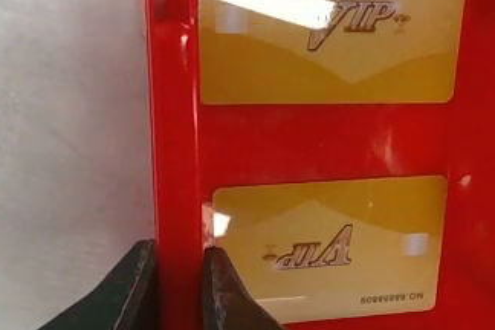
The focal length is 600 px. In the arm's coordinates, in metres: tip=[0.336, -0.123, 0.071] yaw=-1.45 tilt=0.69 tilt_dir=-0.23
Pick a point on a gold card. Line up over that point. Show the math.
Gold card: pixel (333, 248)
Spot straight below the gripper: (141, 200)
Gap right in the picture: about 0.062 m
Gap up in the picture: about -0.016 m
Picture right, in the arm's axes = (cos(yaw), sin(yaw)) = (cos(-1.45), sin(-1.45)) = (0.121, -0.993)
Picture up, in the arm's axes = (-sin(yaw), cos(yaw)) = (0.993, 0.121)
Move = gap right * picture right + gap up * picture up = 0.062 * (0.121, -0.993) + (-0.016) * (0.993, 0.121) = (-0.008, -0.064) m
New position = tip + move = (0.336, -0.123) + (-0.008, -0.064) = (0.328, -0.187) m
Length of the move = sqrt((-0.008)^2 + (-0.064)^2) = 0.064 m
Lined up before moving (within 0.02 m)? 0.064 >= 0.02, so no
